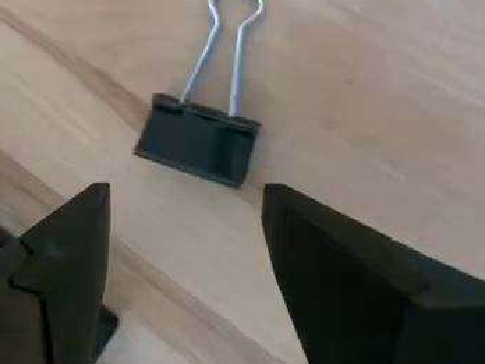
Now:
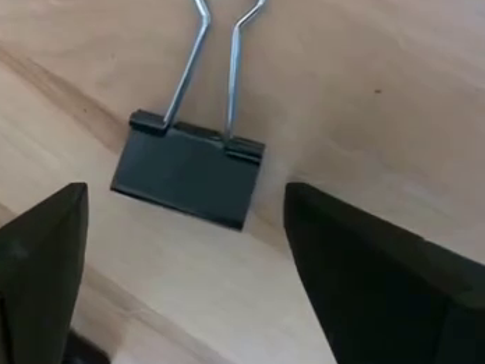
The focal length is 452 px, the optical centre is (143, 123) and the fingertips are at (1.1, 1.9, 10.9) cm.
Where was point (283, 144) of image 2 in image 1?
[274, 122]
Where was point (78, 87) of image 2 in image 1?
[110, 75]
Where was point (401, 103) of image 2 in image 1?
[368, 94]
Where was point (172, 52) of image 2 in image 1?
[188, 47]
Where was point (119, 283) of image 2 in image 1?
[132, 248]
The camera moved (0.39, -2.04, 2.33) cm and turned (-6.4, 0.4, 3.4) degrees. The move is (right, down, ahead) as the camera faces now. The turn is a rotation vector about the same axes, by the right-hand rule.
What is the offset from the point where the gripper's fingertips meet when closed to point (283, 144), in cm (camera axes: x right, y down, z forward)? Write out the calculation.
Match in image 1: (274, 122)
Lens distortion: small
Without the rotation = (274, 122) rotated by (6.4, -0.4, -3.4) degrees = (270, 64)
Shift in y = 64 - 144 = -80 px
Pixels from centre = 64 - 123 = -59 px
Depth = (focal length × move down - pixels from centre × move ahead) / shift = (452 × (-2.04) - (-59) × 2.33) / (-80) = (-922.08 - (-137.47)) / (-80) = -784.61 / (-80) = 9.8 cm
Right of the camera = (x - centre x) × depth / focal length = (283 - 143) × 9.8 / 452 = 3.0 cm
Down from the camera = (y - centre y) × depth / focal length = (144 - 123) × 9.8 / 452 = 0.5 cm
From the fingertips = (right, down, depth) - fingertips = (3.0, 0.5, 9.8) - (1.1, 1.9, 10.9) = (1.9, -1.4, -1.1) cm
Would the fingertips close on that exact spot? maybe
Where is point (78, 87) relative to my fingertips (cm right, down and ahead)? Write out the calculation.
Match in image 1: (110, 75)
Lens distortion: small
Without the rotation = (110, 75) rotated by (6.4, -0.4, -3.4) degrees = (102, 25)
Shift in y = 25 - 87 = -62 px
Pixels from centre = 25 - 123 = -98 px
Depth = (focal length × move down - pixels from centre × move ahead) / shift = (452 × (-2.04) - (-98) × 2.33) / (-62) = (-922.08 - (-228.34)) / (-62) = -693.74 / (-62) = 11.2 cm
Right of the camera = (x - centre x) × depth / focal length = (78 - 143) × 11.2 / 452 = -1.6 cm
Down from the camera = (y - centre y) × depth / focal length = (87 - 123) × 11.2 / 452 = -0.9 cm
From the fingertips = (right, down, depth) - fingertips = (-1.6, -0.9, 11.2) - (1.1, 1.9, 10.9) = (-2.7, -2.8, 0.3) cm
Would the fingertips close on that exact spot? no
